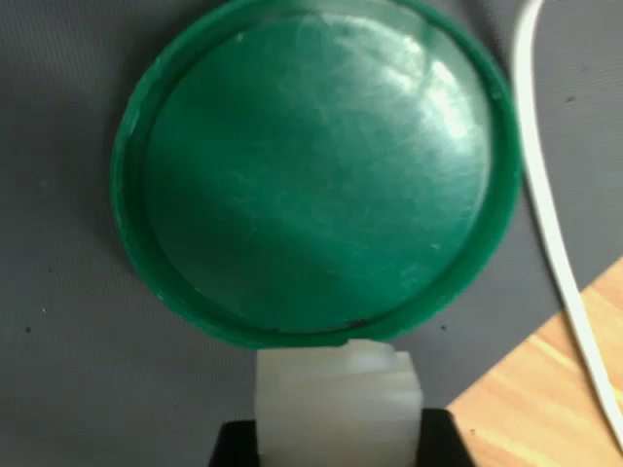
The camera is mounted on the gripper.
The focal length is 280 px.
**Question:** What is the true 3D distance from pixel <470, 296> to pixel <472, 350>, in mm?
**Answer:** About 42 mm.

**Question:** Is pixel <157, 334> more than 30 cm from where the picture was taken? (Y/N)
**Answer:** N.

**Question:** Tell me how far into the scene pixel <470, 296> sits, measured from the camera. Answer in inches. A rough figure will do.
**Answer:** About 5 in.

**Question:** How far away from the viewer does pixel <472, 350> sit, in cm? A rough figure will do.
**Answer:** About 13 cm.

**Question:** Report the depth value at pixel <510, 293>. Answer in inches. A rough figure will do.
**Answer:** About 5 in.

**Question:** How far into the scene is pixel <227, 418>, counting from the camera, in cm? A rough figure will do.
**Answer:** About 12 cm.

